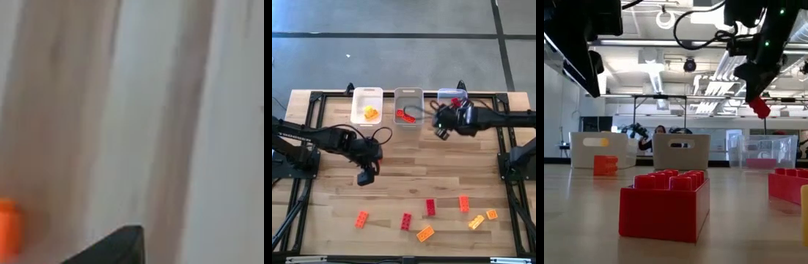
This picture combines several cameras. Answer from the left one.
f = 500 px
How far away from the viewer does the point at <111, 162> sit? approx. 0.23 metres
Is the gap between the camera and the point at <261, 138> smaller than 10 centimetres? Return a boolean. false
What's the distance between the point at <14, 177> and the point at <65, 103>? approx. 0.04 metres
